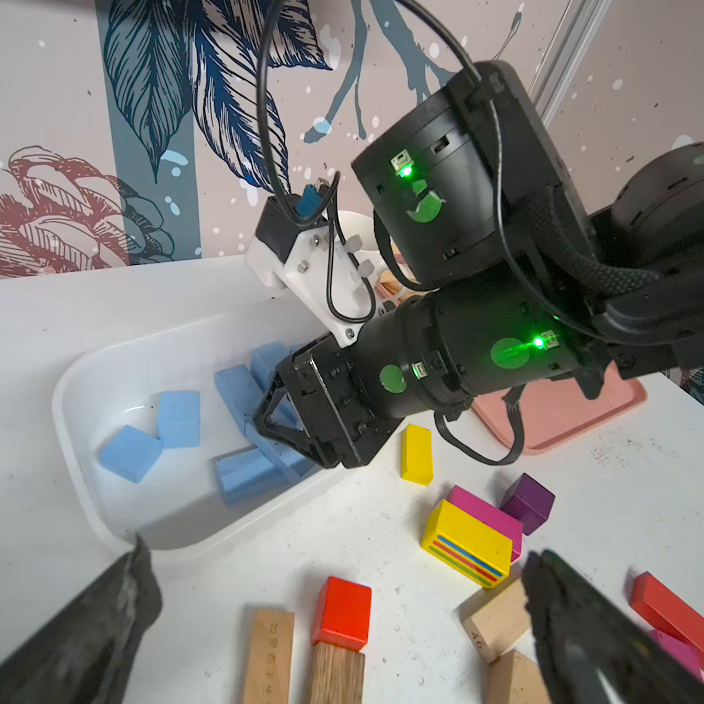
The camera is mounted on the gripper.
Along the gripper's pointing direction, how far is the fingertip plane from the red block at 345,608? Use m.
0.083 m
